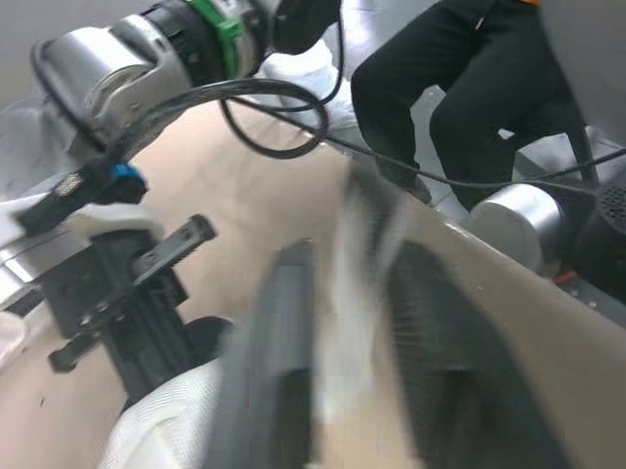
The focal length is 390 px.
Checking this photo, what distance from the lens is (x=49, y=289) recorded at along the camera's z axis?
6.56 inches

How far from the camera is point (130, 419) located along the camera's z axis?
0.515ft

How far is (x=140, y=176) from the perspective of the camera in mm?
210

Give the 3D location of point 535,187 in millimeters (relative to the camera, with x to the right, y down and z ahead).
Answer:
(191, -40, 329)

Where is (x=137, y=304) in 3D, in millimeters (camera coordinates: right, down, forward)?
(-84, 34, 186)

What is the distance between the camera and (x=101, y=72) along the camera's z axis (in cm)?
20.0

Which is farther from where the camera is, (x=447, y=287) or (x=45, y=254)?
(x=45, y=254)

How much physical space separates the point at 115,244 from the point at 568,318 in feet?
0.700

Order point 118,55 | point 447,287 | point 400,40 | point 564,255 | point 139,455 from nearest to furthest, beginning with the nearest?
point 447,287 < point 139,455 < point 118,55 < point 564,255 < point 400,40

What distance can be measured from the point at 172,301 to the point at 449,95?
83.6 cm

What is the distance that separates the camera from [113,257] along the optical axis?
0.178m

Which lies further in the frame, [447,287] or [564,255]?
[564,255]

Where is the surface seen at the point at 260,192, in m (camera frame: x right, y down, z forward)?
(-0.043, -0.035, 0.327)

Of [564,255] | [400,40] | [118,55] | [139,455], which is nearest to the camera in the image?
[139,455]

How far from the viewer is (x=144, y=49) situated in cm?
21.5

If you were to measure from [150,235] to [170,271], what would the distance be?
0.021 metres

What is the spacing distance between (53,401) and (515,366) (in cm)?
31.3

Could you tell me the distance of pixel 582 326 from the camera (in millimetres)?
173

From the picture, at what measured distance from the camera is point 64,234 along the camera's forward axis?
0.169 metres

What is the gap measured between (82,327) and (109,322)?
14 mm

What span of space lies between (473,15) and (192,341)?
923mm

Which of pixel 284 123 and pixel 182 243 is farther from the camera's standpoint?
pixel 284 123

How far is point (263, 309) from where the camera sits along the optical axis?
0.221 feet
